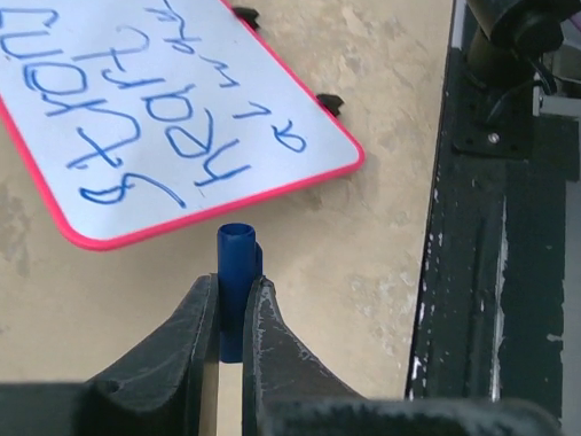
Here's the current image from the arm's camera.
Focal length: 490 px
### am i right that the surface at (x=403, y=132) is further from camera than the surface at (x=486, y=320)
yes

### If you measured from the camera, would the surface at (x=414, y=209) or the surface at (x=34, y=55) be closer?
surface at (x=34, y=55)

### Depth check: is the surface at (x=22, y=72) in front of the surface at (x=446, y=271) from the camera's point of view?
yes

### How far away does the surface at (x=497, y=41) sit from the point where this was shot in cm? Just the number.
40.5

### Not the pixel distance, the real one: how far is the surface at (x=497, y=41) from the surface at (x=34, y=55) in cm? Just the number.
36.9

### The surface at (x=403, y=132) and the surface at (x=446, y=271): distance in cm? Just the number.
14.6

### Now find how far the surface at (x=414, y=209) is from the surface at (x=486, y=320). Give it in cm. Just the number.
11.4

